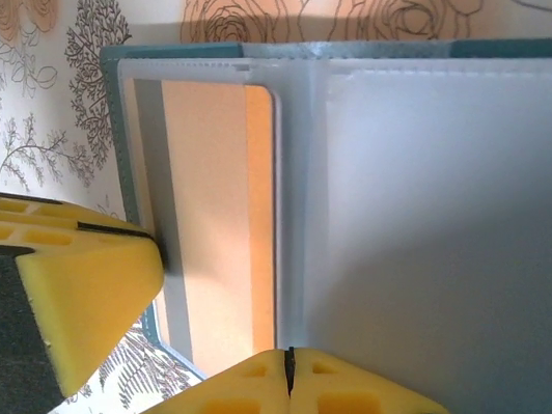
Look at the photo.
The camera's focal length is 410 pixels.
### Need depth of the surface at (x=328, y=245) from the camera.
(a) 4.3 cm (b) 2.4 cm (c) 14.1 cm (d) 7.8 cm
(d)

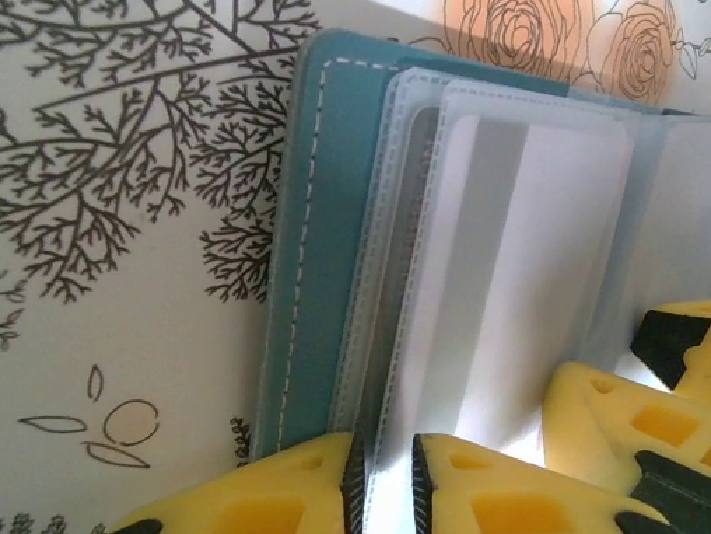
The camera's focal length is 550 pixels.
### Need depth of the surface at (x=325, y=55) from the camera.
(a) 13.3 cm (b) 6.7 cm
(b)

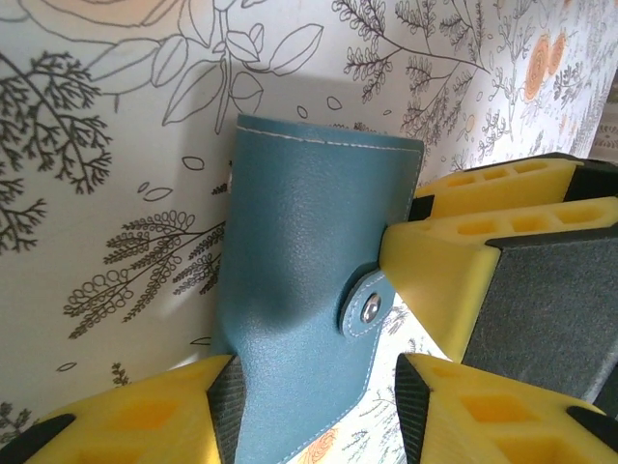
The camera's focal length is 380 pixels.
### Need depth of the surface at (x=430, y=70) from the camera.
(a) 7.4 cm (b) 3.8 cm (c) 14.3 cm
(c)

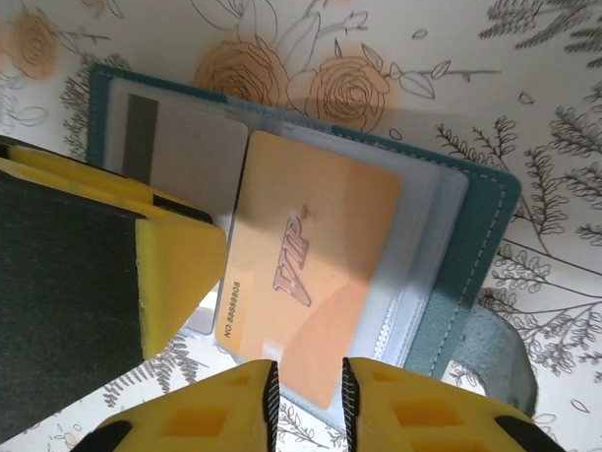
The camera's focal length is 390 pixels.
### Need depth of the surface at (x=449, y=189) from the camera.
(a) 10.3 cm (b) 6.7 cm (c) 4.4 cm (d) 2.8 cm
(a)

